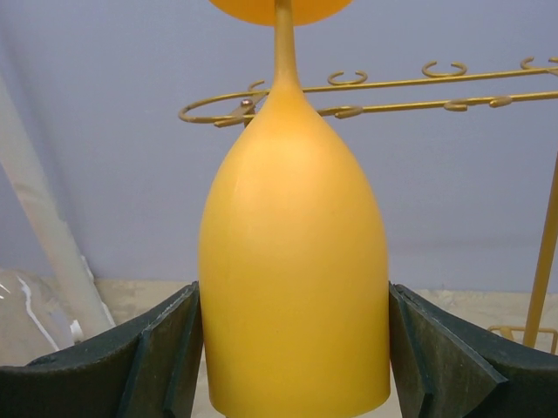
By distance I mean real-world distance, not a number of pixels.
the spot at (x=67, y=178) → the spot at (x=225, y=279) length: 26 inches
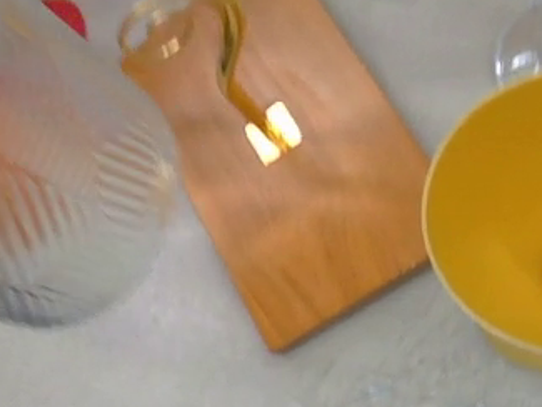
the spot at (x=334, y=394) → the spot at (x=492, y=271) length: 5 inches
